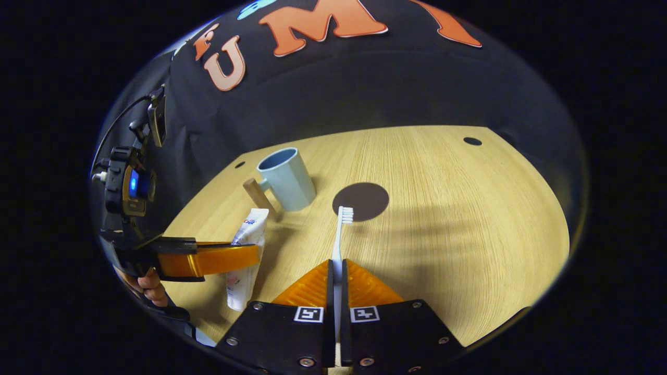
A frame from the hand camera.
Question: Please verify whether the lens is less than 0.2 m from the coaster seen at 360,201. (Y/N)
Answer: N.

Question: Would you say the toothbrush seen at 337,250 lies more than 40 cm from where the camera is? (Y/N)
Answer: N.

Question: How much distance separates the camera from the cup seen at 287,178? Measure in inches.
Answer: 10 in.

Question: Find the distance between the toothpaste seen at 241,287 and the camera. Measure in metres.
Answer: 0.16 m.

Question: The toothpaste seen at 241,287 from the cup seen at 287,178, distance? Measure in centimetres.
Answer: 20 cm.

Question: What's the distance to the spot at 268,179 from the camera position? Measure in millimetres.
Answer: 264 mm.

